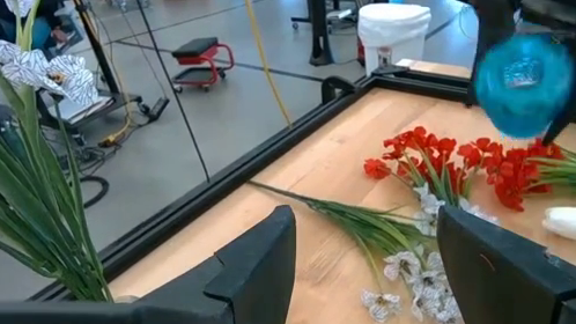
Looking at the gripper, is the white rosebud seen at [568, 221] off to its left or its right? -> right
How far back from the lens is the white rosebud seen at [568, 221] in inches? Just the number. -> 15.1
